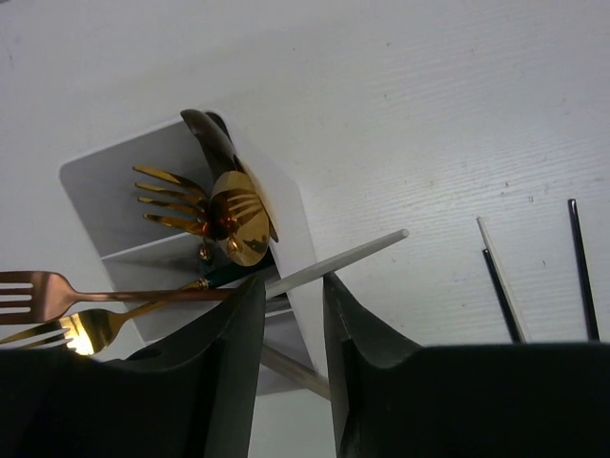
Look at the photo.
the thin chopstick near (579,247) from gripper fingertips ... 21.2cm
